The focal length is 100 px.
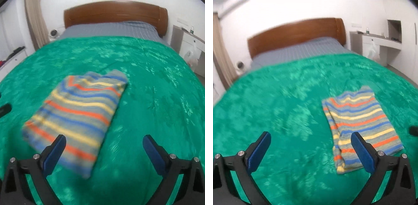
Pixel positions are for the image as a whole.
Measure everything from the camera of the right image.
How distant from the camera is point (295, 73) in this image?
61.5 centimetres

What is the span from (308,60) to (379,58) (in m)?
1.445

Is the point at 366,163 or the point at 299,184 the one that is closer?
the point at 366,163

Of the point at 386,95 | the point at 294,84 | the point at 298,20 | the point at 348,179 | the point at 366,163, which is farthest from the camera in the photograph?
the point at 298,20

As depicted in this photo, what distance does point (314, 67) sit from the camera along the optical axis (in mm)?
662

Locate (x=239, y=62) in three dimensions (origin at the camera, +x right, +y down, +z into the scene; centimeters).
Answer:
(-155.4, -84.1, 141.8)

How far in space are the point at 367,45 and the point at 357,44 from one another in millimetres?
218

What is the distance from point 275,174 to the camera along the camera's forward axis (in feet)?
0.548

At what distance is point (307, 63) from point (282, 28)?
1195 millimetres

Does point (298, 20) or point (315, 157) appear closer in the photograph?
point (315, 157)

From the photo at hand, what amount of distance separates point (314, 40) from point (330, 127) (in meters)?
1.570

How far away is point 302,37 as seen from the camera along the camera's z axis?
55.58 inches

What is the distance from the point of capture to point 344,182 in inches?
5.61

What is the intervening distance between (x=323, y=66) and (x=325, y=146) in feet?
1.872

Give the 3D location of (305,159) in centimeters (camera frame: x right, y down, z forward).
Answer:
(-2.2, 13.2, 19.6)

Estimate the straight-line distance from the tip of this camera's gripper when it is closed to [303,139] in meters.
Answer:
0.128

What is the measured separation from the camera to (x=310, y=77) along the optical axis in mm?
532

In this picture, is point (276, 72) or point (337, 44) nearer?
point (276, 72)

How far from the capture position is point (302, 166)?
18.3 centimetres

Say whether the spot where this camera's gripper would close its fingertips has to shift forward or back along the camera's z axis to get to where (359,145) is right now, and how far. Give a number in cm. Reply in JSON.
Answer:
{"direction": "back", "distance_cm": 4.2}

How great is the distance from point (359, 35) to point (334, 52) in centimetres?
83.4

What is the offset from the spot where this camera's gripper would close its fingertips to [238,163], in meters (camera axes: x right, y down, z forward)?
(-0.050, 0.009, -0.085)

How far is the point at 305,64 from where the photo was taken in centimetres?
76.2

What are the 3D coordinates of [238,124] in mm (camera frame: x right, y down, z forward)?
(-316, 90, 300)

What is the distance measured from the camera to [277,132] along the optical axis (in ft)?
0.874

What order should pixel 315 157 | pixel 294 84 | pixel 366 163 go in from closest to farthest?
pixel 366 163
pixel 315 157
pixel 294 84

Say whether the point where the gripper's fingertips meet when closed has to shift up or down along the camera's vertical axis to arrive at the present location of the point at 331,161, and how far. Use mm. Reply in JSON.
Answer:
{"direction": "down", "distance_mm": 94}
